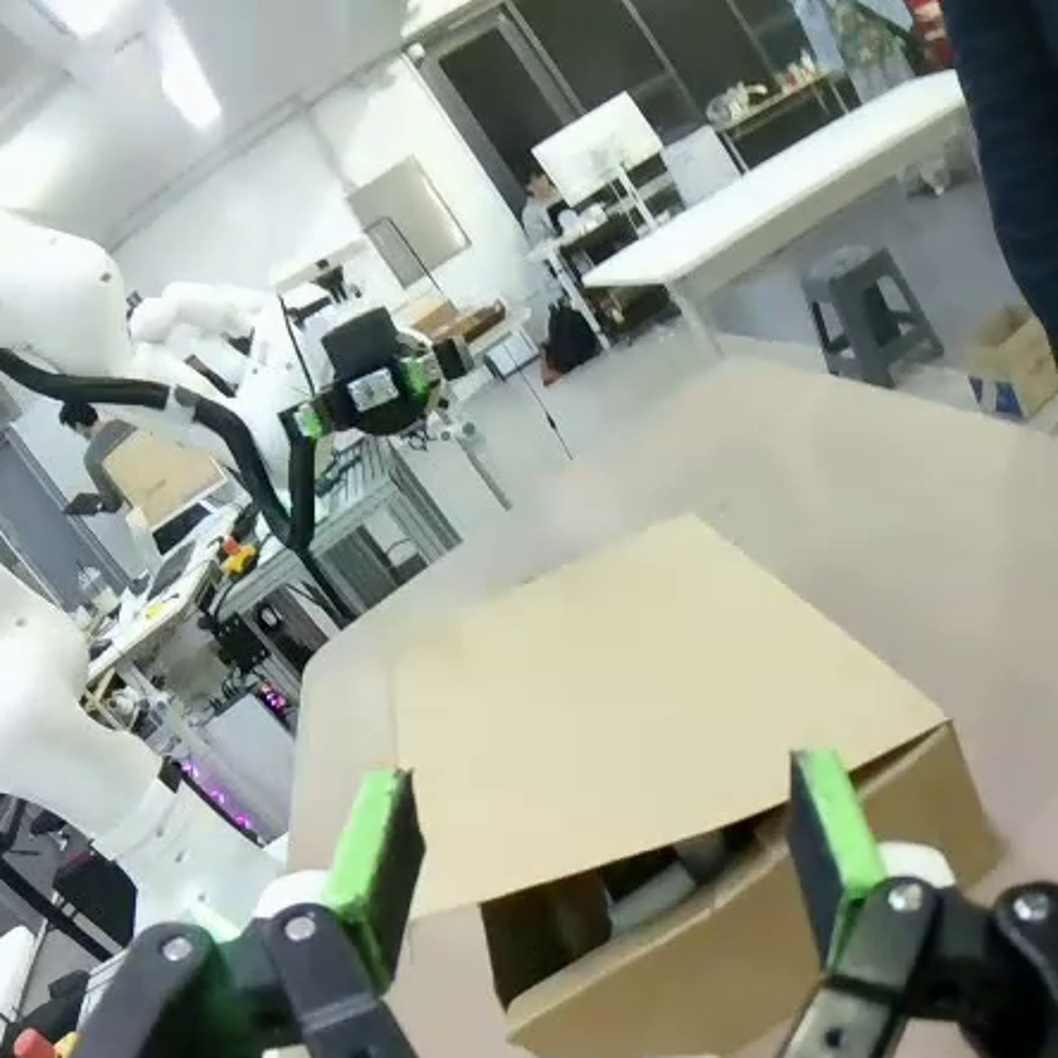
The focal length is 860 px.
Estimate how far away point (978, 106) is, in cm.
46.3
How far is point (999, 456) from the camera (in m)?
0.497
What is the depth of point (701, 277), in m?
1.530
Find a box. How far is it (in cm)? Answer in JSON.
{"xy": [606, 716], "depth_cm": 35.1}
